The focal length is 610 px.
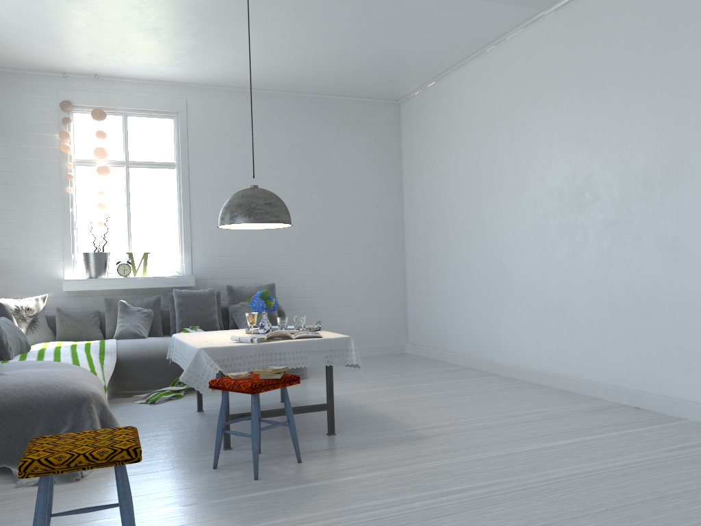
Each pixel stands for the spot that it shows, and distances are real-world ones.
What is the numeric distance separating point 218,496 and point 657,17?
4.71m

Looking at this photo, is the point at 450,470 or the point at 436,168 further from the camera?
the point at 436,168

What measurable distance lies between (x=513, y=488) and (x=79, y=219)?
6.11 metres

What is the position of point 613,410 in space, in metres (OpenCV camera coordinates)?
(2.14, 1.11, 4.94)

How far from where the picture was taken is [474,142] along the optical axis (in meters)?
7.13

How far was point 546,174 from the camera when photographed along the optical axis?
5.99 meters

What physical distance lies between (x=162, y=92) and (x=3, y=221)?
2.43 m

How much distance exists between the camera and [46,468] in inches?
85.2

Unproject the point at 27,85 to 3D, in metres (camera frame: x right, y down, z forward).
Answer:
(-3.78, -2.21, 7.10)

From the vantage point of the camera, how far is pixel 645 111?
489 cm

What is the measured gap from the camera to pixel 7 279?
700 cm

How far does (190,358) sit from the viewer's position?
4342 millimetres

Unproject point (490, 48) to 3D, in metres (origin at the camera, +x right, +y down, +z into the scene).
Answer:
(1.57, -2.52, 6.79)

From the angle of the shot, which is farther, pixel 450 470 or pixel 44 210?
pixel 44 210

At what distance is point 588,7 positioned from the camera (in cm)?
542

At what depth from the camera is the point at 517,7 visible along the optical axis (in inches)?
229

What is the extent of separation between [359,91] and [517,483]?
246 inches

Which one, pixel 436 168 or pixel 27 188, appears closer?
pixel 27 188

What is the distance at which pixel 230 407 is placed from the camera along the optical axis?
552 cm

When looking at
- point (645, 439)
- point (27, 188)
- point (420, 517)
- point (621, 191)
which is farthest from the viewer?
point (27, 188)

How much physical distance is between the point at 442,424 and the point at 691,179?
8.59ft

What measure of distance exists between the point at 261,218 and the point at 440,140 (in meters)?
3.95

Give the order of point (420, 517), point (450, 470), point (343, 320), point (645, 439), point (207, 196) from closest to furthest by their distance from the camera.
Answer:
point (420, 517) < point (450, 470) < point (645, 439) < point (207, 196) < point (343, 320)
